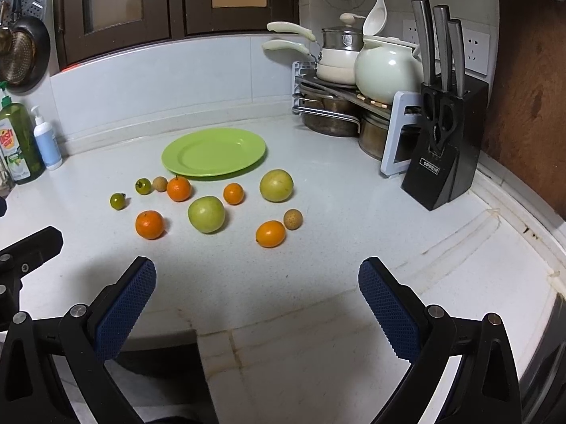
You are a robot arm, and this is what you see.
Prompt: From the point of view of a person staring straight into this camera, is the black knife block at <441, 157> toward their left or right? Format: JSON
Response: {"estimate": "left"}

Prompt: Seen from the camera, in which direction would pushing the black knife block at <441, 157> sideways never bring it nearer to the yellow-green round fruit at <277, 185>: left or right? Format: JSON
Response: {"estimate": "right"}

